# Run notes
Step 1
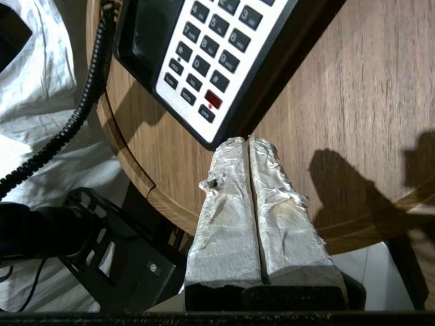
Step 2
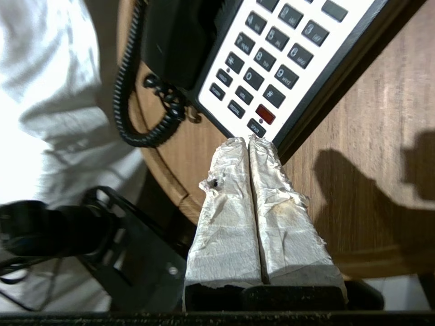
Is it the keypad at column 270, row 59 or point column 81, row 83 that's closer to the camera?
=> the keypad at column 270, row 59
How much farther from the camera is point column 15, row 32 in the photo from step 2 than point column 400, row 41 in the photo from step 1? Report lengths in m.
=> 0.217m
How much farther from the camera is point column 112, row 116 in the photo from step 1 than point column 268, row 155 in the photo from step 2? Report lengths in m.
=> 0.231m
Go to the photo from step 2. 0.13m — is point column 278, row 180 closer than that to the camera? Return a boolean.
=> true
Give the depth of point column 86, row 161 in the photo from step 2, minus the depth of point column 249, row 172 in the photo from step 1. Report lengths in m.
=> 0.479m
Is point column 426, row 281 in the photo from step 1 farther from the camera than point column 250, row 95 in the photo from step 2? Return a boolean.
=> true
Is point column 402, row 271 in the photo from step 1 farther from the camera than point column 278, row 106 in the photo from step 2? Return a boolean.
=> true
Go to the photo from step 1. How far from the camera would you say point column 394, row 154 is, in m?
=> 0.181m
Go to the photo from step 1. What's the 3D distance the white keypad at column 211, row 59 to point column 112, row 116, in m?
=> 0.181m
